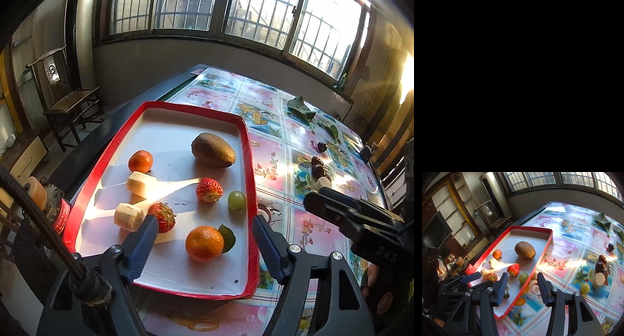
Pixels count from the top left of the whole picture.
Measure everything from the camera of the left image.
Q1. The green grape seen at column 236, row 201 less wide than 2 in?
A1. Yes

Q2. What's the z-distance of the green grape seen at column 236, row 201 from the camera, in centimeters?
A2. About 18.0 cm

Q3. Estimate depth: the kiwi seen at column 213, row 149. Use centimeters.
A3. About 20.1 cm

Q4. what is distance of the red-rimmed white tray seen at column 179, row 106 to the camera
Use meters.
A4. About 0.282 m

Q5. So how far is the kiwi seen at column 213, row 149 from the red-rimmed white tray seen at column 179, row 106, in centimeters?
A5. About 14.1 cm

